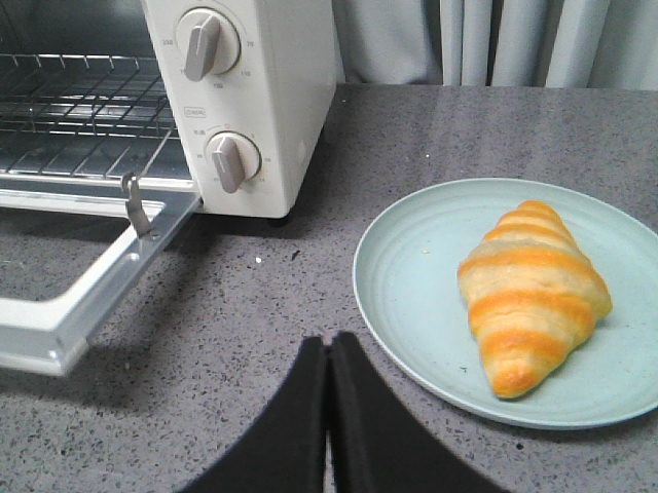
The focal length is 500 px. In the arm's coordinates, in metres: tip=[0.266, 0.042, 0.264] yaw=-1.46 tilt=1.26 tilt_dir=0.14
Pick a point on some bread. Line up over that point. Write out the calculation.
Bread: at (536, 295)
Spot straight below the gripper: below the image
Gap right in the image ≈ 0.102 m
Gap up in the image ≈ 0.119 m
Image right, in the arm's axes = (cos(yaw), sin(yaw)) = (cos(-1.46), sin(-1.46)) = (0.111, -0.994)
Image up, in the arm's axes = (-sin(yaw), cos(yaw)) = (0.994, 0.111)
Move = gap right × image right + gap up × image up = 0.102 × (0.111, -0.994) + 0.119 × (0.994, 0.111) = (0.130, -0.088) m
Target = tip + move = (0.266, 0.042) + (0.130, -0.088) = (0.396, -0.046) m
Length of the move = √(0.130² + (-0.088)²) = 0.157 m
Already lined up (within 0.02 m)? 0.157 ≥ 0.02, so no
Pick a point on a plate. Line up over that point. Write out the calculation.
Plate: at (412, 249)
Spot straight below the gripper: below the image
Gap right in the image ≈ 0.048 m
Gap up in the image ≈ 0.204 m
Image right, in the arm's axes = (cos(yaw), sin(yaw)) = (cos(-1.46), sin(-1.46)) = (0.111, -0.994)
Image up, in the arm's axes = (-sin(yaw), cos(yaw)) = (0.994, 0.111)
Move = gap right × image right + gap up × image up = 0.048 × (0.111, -0.994) + 0.204 × (0.994, 0.111) = (0.208, -0.025) m
Target = tip + move = (0.266, 0.042) + (0.208, -0.025) = (0.474, 0.017) m
Length of the move = √(0.208² + (-0.025)²) = 0.209 m
Already lined up (within 0.02 m)? 0.209 ≥ 0.02, so no
